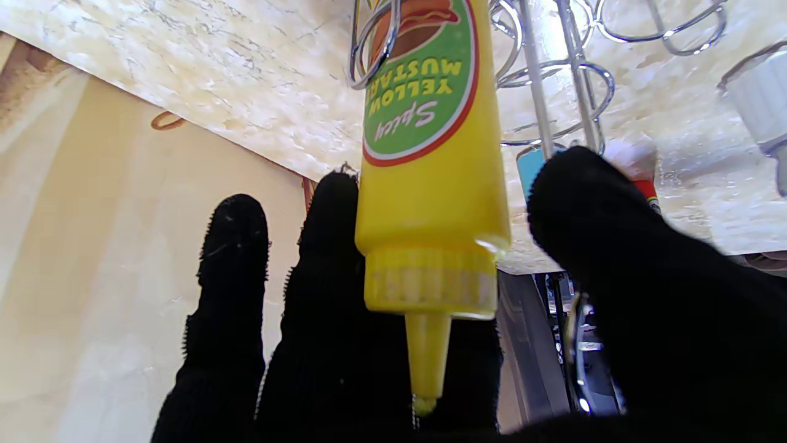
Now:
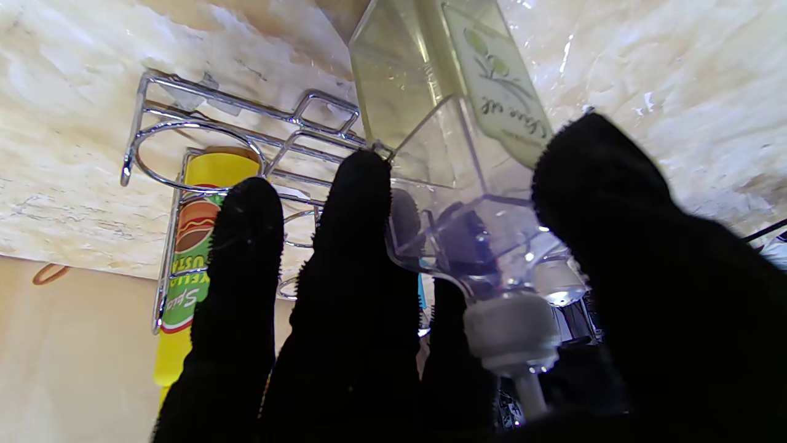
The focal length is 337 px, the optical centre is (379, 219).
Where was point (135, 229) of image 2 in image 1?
[268, 59]
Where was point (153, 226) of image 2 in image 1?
[289, 55]
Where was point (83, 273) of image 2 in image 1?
[198, 130]
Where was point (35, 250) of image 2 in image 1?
[155, 86]
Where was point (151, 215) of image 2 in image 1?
[294, 31]
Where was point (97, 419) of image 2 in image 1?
hidden
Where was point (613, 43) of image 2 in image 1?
out of view
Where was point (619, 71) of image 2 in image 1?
out of view
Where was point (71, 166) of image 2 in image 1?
out of view
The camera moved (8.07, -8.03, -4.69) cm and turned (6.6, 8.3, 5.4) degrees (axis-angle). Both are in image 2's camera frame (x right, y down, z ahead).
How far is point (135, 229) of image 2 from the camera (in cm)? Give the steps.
Same point in image 1: (268, 59)
Lens distortion: small
With the camera's turn undone = (268, 59) rotated by (-6.6, -8.3, -5.4) degrees = (204, 109)
Shift in y = 109 − 229 = -120 px
Pixels from centre = 109 − 219 = -110 px
Depth = (focal length × move down − pixels from centre × move ahead) ÷ shift = (337 × (-8.03) − (-110) × (-4.69)) ÷ (-120) = (-2706.11 − 515.9) ÷ (-120) = -3222.01 ÷ (-120) = 26.9 cm
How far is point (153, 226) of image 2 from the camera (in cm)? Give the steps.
Same point in image 1: (289, 55)
Lens distortion: small
With the camera's turn undone = (289, 55) rotated by (-6.6, -8.3, -5.4) degrees = (226, 105)
Shift in y = 105 − 226 = -121 px
Pixels from centre = 105 − 219 = -114 px
Depth = (focal length × move down − pixels from centre × move ahead) ÷ shift = (337 × (-8.03) − (-114) × (-4.69)) ÷ (-121) = (-2706.11 − 534.66) ÷ (-121) = -3240.77 ÷ (-121) = 26.8 cm
